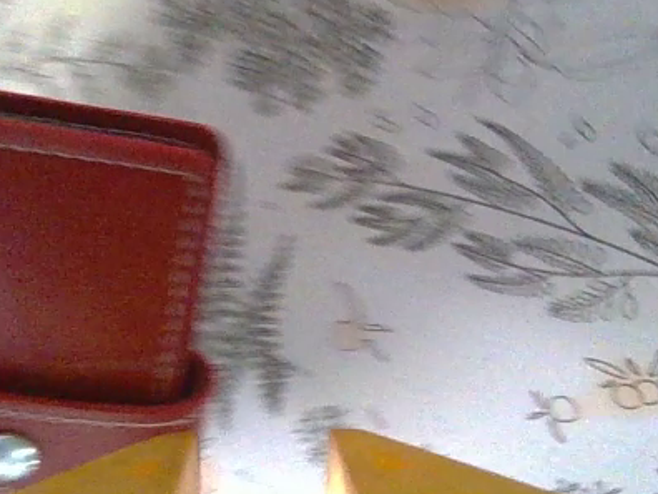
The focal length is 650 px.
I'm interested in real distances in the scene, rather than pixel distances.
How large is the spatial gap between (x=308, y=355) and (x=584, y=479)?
6.9 centimetres

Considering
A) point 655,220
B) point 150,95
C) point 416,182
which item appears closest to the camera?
point 655,220

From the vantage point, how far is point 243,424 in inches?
7.37

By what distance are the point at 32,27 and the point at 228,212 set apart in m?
0.12

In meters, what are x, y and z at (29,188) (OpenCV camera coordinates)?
(-0.044, -0.008, 0.091)

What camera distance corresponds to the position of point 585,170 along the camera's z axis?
0.14 m

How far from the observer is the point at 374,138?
16.2 centimetres

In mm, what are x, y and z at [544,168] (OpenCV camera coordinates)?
(46, -17, 144)

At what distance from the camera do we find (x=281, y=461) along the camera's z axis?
0.594 feet

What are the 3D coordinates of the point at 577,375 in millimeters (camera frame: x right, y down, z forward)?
(52, 27, 143)

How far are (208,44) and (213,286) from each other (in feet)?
0.23

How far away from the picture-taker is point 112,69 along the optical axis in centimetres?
20.7

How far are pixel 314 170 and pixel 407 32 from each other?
4.1 centimetres

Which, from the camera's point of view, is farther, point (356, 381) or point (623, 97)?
point (356, 381)

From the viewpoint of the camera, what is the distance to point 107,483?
0.07m

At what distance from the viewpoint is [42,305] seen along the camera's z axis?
0.323ft

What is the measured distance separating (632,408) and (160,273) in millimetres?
99

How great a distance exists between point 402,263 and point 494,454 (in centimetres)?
4.8

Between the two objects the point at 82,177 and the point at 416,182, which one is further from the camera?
the point at 416,182

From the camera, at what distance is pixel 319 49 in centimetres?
16.8

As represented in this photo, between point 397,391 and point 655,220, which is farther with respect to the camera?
point 397,391

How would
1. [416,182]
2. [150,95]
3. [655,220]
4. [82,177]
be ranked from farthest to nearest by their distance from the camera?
1. [150,95]
2. [416,182]
3. [655,220]
4. [82,177]

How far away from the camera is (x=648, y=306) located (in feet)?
0.45
